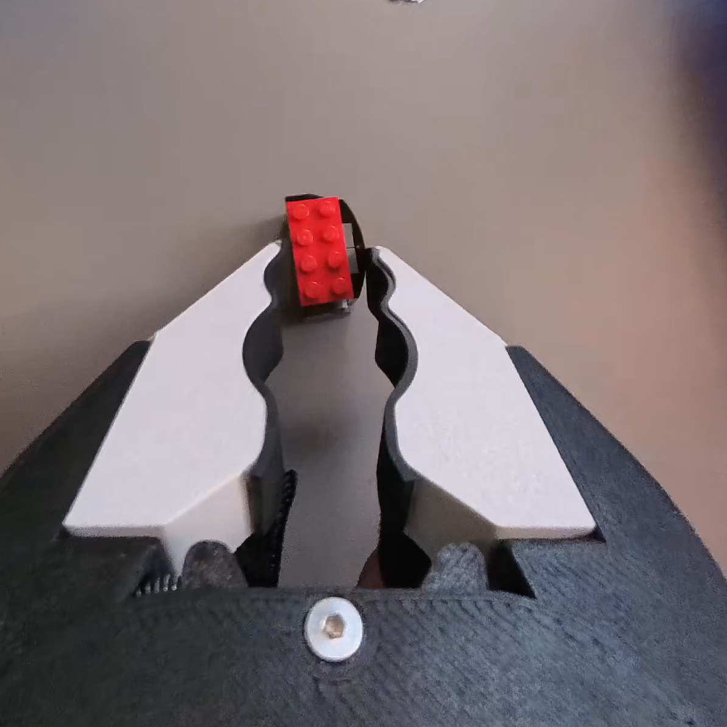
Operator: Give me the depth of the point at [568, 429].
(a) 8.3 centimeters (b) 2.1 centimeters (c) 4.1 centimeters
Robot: a
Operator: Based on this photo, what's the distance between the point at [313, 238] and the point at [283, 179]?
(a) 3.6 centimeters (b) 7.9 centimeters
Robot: a
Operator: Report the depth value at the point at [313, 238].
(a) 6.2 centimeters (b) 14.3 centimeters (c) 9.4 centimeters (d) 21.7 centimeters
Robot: b
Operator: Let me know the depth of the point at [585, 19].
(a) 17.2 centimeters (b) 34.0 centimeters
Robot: a
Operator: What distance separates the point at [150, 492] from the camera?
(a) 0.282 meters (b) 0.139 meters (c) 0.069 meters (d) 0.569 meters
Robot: c
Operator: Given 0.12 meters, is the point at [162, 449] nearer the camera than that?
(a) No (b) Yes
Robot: b
